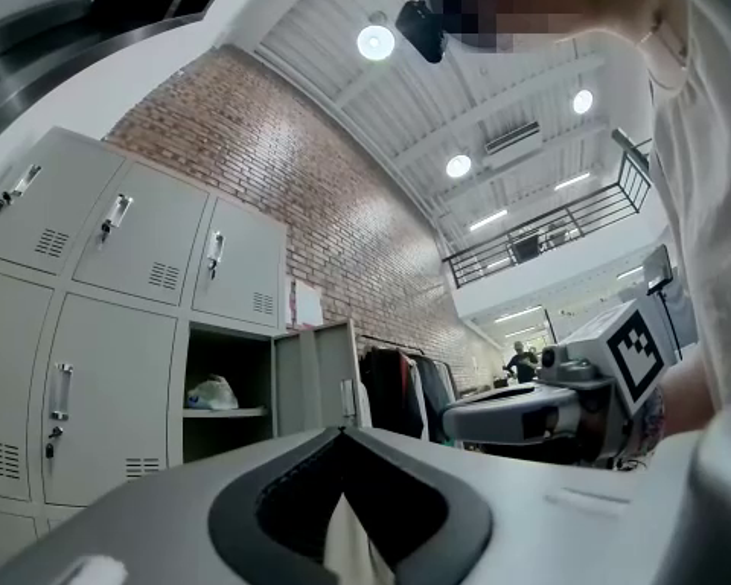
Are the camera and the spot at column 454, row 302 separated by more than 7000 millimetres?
no

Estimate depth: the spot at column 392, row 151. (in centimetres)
449.0 centimetres.

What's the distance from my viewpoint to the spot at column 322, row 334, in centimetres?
The spot at column 322, row 334 sits about 61.3 centimetres away.

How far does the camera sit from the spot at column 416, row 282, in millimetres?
It's roughly 3352 millimetres from the lens.

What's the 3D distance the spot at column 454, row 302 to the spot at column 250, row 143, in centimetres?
Looks like 455.6 centimetres.

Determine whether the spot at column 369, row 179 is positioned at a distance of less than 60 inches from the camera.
no

